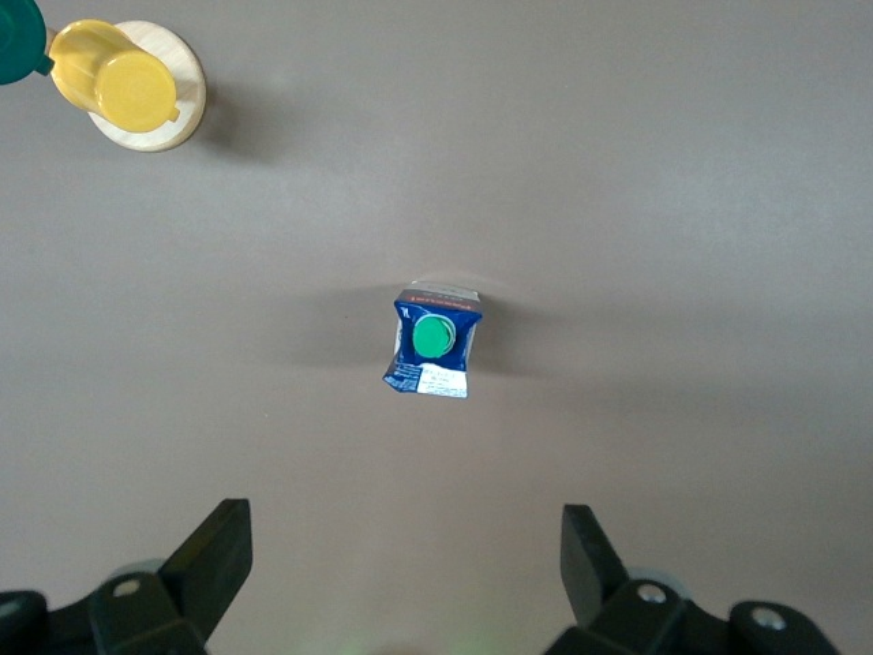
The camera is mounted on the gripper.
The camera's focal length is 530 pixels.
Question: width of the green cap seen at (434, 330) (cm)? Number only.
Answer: 3.2

